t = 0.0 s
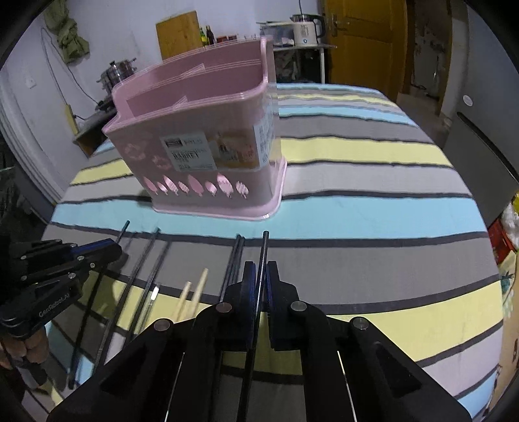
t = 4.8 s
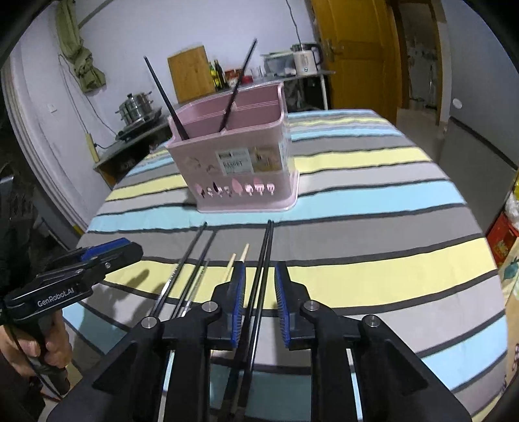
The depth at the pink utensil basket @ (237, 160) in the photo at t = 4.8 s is 0.210 meters.
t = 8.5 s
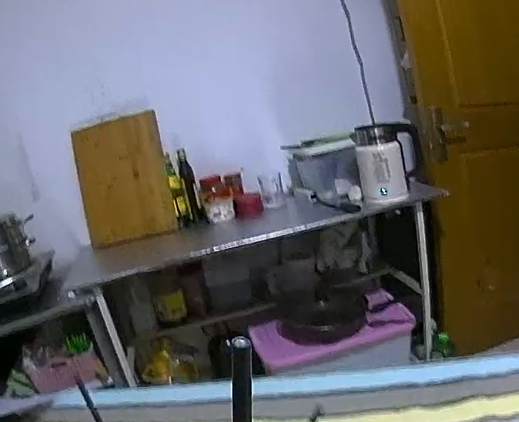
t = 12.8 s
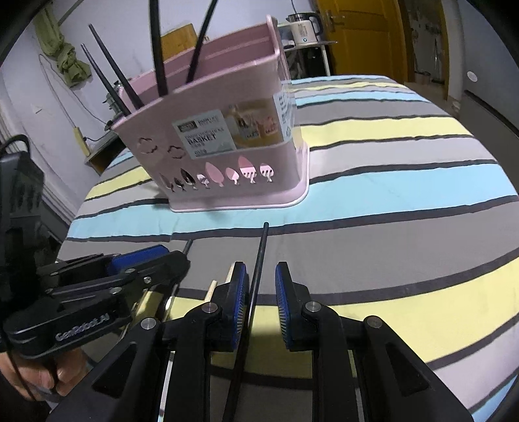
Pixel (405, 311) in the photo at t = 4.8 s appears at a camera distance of 0.123 meters.
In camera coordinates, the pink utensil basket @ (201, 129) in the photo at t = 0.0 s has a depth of 0.113 meters.
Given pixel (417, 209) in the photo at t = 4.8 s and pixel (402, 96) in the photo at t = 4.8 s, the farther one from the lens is pixel (402, 96) in the photo at t = 4.8 s.
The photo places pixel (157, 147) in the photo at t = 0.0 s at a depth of 0.132 meters.
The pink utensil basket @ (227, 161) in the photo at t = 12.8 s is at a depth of 0.142 meters.
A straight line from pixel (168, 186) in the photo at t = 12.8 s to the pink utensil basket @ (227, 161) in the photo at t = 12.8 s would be 0.075 meters long.
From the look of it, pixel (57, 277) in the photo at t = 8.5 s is 1.434 meters from the camera.
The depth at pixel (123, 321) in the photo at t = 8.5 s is 1.563 meters.
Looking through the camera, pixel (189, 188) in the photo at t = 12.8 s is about 0.174 meters away.
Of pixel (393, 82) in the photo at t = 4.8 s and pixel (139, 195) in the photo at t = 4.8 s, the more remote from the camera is pixel (393, 82) in the photo at t = 4.8 s.
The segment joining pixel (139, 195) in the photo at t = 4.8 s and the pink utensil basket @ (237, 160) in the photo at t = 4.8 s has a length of 0.293 meters.
